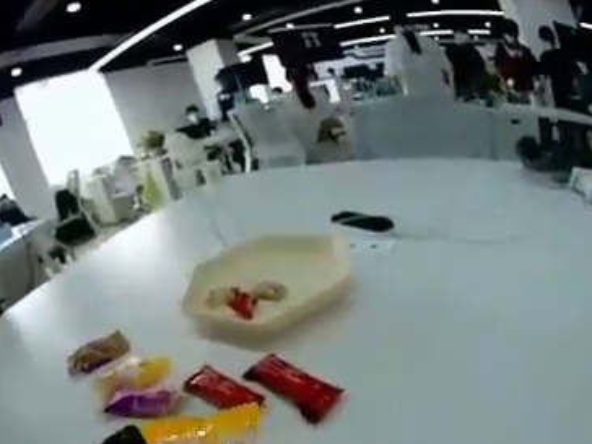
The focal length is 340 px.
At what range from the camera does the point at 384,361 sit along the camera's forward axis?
0.929 feet

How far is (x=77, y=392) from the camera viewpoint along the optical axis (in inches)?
11.43

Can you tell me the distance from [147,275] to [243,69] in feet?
12.517

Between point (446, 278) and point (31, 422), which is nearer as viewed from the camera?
point (31, 422)

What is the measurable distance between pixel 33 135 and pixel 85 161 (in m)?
1.001

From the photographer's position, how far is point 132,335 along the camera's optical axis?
1.268ft

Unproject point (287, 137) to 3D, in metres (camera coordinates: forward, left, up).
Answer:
(2.280, 0.041, 0.570)

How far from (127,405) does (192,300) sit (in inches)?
6.48

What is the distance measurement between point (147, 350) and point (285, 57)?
278.1 cm

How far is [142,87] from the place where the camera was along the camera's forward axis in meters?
5.703

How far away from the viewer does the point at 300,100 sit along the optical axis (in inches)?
86.64

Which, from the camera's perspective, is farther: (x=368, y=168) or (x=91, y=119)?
(x=91, y=119)

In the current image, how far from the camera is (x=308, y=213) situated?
2.253 ft

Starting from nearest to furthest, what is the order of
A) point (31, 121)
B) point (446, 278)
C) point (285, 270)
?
point (446, 278) → point (285, 270) → point (31, 121)

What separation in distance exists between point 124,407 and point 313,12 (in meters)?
6.512

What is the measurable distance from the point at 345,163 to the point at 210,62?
618.9cm

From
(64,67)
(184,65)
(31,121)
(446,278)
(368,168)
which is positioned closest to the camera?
(446,278)

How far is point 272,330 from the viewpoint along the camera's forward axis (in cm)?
33.4

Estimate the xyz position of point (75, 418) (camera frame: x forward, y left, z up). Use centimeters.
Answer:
(25.2, 21.8, -19.5)

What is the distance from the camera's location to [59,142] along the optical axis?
4.367 metres

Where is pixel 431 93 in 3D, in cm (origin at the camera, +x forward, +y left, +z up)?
(224.6, -101.1, 95.3)

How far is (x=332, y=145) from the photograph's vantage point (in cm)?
241.7

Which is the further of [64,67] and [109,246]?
[64,67]
